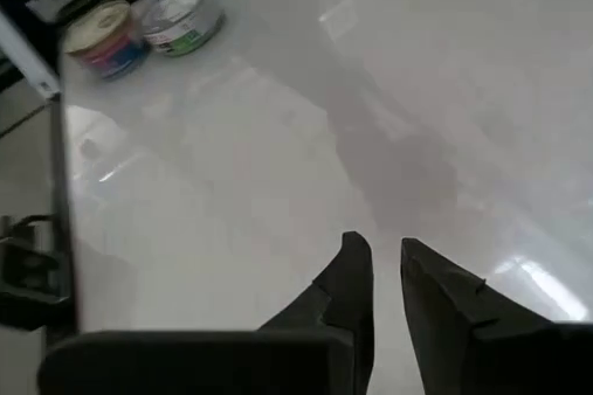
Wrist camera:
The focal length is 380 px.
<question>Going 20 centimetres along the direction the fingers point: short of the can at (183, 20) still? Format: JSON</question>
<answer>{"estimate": true}</answer>
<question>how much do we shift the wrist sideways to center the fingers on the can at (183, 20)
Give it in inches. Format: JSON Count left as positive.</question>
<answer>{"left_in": 7.0}</answer>
